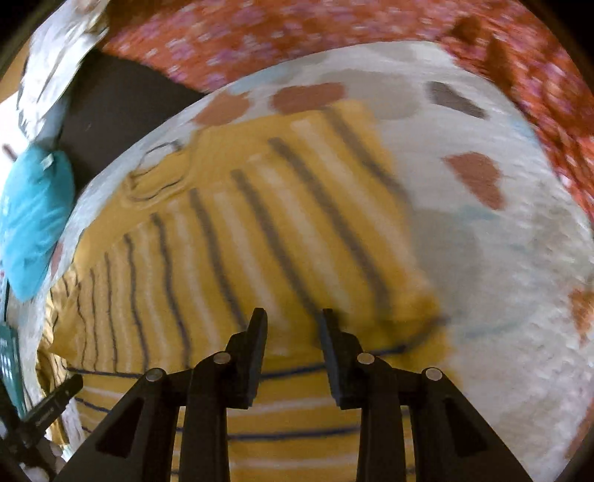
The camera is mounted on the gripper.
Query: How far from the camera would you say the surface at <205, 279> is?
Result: Close to 15.3 centimeters.
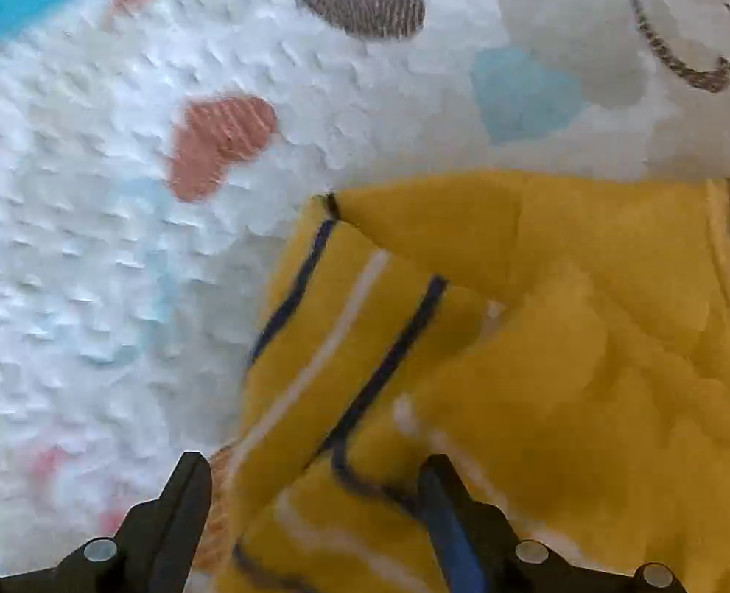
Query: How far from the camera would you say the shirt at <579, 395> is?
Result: Close to 12.2 centimeters.
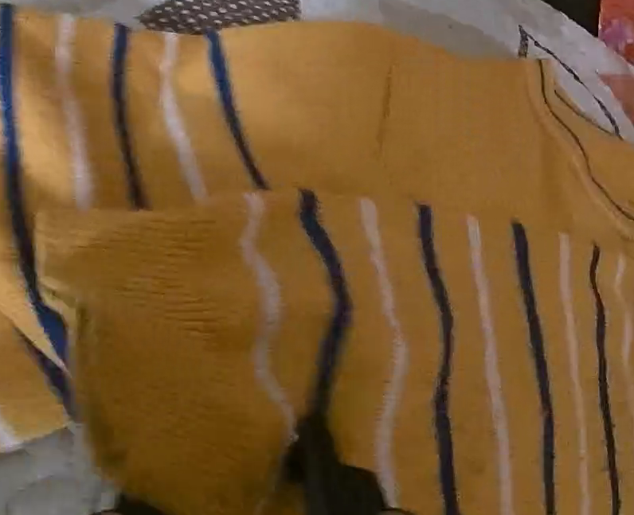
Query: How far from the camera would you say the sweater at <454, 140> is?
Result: Close to 18.5 centimeters.
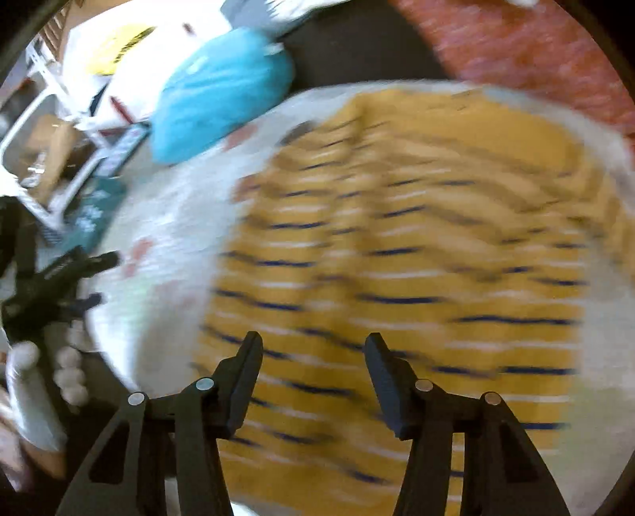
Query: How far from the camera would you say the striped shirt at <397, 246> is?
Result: Close to 18.3 centimeters.
